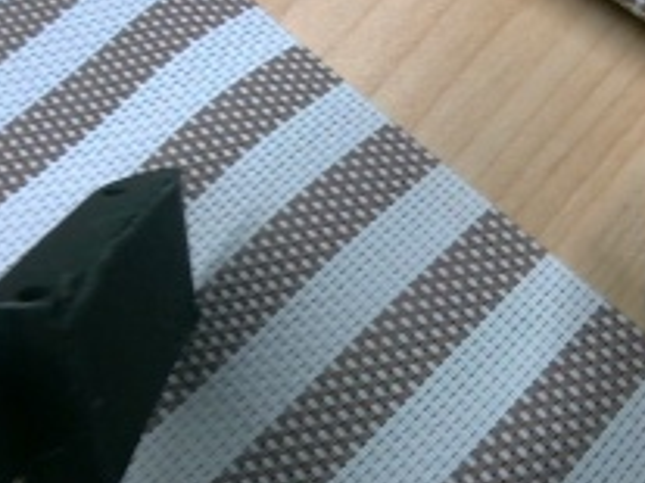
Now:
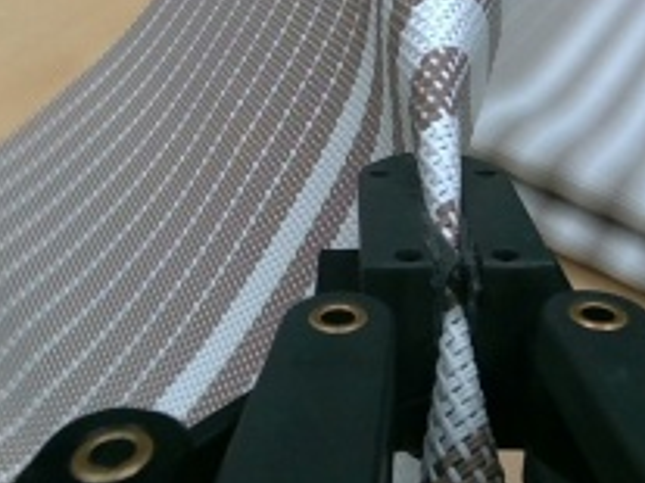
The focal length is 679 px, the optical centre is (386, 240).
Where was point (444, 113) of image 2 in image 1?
moved
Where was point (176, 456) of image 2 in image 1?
on the gripper
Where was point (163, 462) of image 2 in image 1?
on the gripper
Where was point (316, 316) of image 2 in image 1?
on the gripper
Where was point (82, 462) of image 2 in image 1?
on the gripper
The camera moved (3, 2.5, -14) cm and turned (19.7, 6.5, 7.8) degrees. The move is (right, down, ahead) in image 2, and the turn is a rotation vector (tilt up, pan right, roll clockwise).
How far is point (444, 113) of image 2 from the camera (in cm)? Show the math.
Match in image 1: it moved, so can't triangulate
Depth by eye ≈ 11.3 cm
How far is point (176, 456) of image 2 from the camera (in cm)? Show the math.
Match in image 1: it moves with the camera, so can't triangulate
Depth by eye ≈ 6.1 cm
